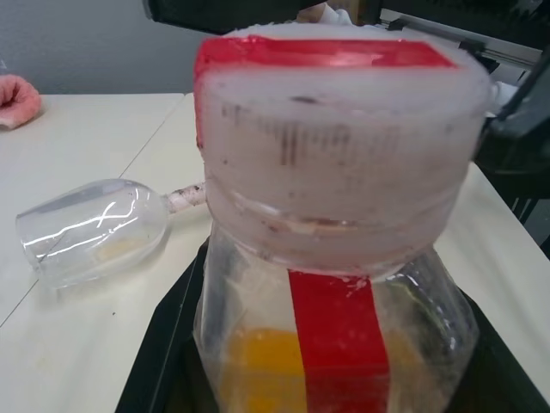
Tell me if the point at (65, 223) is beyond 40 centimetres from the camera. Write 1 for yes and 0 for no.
0

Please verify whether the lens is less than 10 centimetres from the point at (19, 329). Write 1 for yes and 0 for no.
0

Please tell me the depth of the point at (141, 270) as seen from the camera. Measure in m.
The camera is 0.271 metres from the point at (141, 270).

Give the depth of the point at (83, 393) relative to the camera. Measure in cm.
Estimated at 19.7 centimetres.

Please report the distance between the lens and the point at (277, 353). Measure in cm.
Its depth is about 6.5 centimetres.

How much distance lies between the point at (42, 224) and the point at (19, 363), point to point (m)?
roughly 0.088 metres

